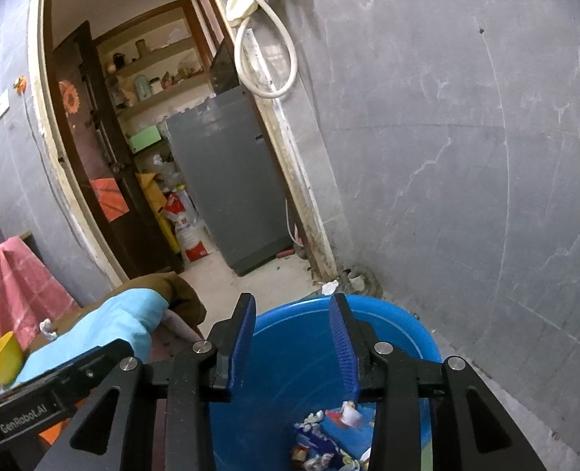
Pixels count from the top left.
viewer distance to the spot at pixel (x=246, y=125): 1035 mm
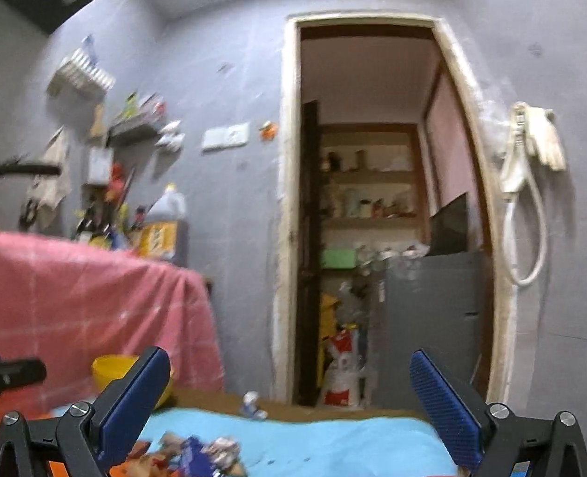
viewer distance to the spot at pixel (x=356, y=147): 2268 mm
